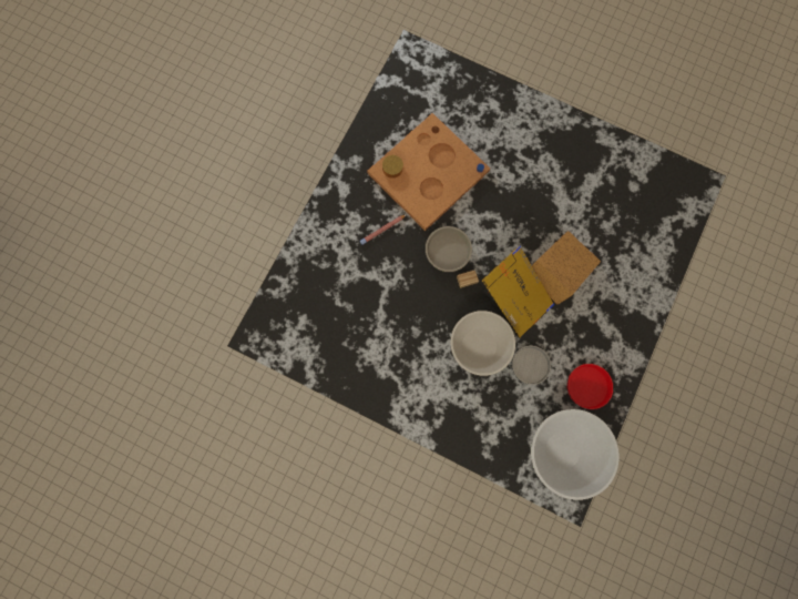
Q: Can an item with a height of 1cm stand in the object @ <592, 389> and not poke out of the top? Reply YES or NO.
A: YES.
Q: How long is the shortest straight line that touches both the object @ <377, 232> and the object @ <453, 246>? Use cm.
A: 7cm.
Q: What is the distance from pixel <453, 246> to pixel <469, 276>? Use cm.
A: 7cm.
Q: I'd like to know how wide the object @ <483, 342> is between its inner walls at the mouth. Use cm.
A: 11cm.
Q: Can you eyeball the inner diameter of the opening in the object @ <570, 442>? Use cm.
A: 14cm.
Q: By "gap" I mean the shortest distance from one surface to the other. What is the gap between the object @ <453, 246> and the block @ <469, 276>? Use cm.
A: 1cm.
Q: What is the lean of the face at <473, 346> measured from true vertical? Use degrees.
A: 90 deg.
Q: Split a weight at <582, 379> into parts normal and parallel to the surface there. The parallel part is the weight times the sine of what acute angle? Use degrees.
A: 0 deg.
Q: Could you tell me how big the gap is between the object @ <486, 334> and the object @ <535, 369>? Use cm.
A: 2cm.
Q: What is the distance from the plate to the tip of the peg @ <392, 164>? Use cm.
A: 2cm.
